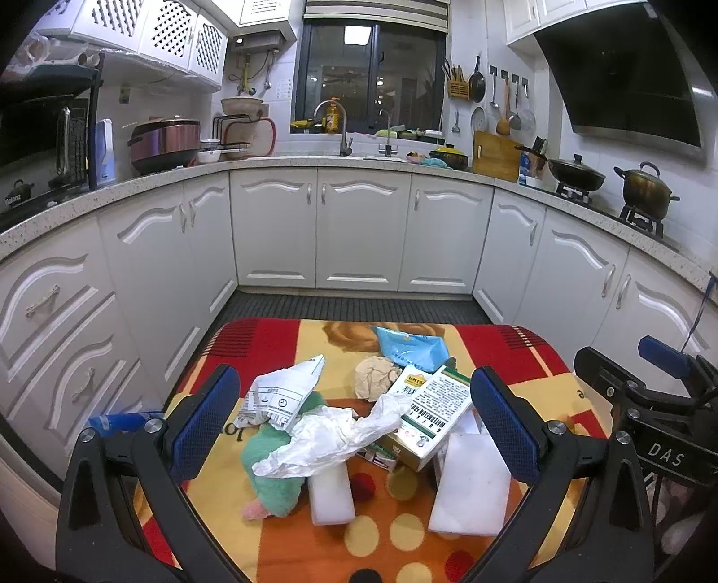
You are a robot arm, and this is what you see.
Does the point at <164, 470> appear deeper in the image than the point at <358, 140>? Write 1 for yes and 0 for no.
0

Looking at this photo, what's the depth of the point at <270, 132> in m?
1.57

Find the depth of the point at <300, 280>. I need it in m.
1.50

Which one's nearer, the point at <200, 258> or the point at <415, 447>?
point at <415, 447>

Depth to the point at <415, 268>, please. I need it in m.
1.50

